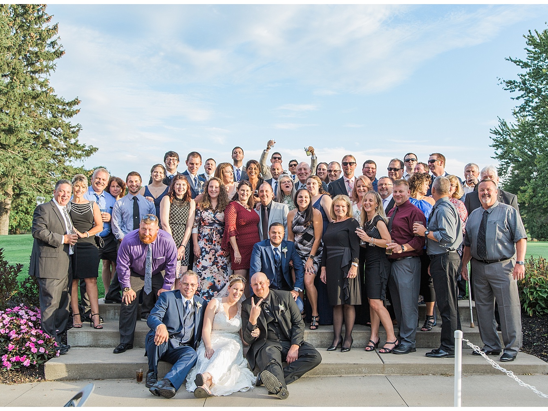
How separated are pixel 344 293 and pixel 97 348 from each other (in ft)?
10.6

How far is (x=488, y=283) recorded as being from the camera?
5.34m

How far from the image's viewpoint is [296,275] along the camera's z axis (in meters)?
5.58

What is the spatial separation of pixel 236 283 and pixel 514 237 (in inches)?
132

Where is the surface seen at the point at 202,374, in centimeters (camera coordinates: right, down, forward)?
(-75, 176, 455)

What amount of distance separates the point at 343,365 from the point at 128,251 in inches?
116

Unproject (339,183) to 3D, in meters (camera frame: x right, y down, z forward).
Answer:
(1.05, -0.35, 6.99)

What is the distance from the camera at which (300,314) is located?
5318 millimetres

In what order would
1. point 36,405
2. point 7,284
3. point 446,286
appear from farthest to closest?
point 7,284 > point 446,286 > point 36,405

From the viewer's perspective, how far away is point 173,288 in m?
5.67

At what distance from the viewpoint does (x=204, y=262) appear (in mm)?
6072

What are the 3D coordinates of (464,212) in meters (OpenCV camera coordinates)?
(2.74, 0.10, 6.22)

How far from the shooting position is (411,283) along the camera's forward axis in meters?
5.45

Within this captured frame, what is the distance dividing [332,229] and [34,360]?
12.7 ft

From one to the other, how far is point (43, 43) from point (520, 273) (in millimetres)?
32581

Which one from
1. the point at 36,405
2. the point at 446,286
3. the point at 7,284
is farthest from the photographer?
the point at 7,284

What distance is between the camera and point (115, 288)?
21.3ft

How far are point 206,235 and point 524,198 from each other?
33.1m

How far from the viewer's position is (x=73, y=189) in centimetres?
595

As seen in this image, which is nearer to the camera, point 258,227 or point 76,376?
point 76,376

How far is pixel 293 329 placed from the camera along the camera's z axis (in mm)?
5081
